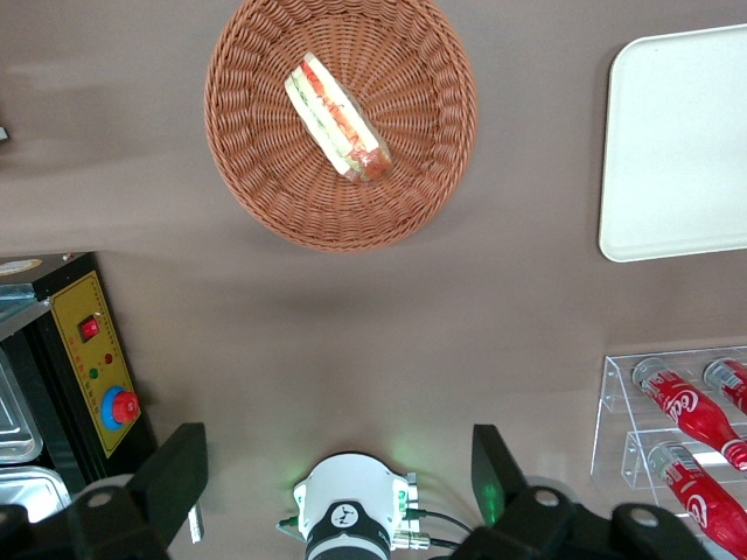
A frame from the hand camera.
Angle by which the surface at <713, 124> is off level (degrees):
0
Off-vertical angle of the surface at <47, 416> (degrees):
85
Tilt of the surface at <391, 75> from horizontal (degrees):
4
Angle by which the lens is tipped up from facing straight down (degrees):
22
